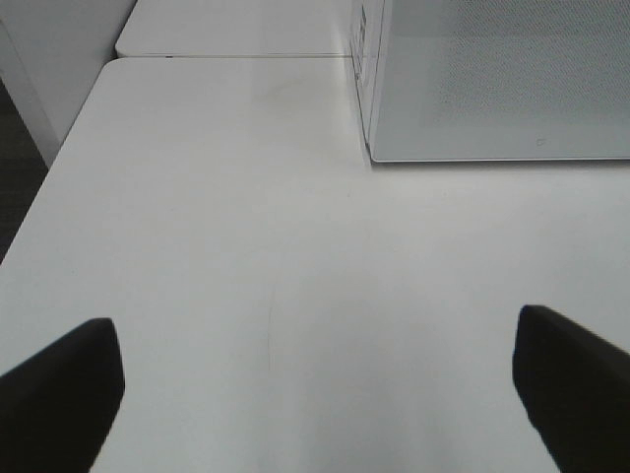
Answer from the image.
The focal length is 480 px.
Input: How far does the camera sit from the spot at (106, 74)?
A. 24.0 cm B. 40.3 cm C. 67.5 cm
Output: C
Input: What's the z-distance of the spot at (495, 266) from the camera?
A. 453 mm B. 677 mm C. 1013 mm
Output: A
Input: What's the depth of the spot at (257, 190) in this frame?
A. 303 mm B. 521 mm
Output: B
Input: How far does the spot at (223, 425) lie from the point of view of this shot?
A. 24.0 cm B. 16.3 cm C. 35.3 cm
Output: C
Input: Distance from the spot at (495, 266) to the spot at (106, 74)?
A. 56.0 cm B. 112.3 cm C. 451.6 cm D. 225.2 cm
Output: A
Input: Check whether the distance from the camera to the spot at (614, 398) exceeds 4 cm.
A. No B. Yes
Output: B
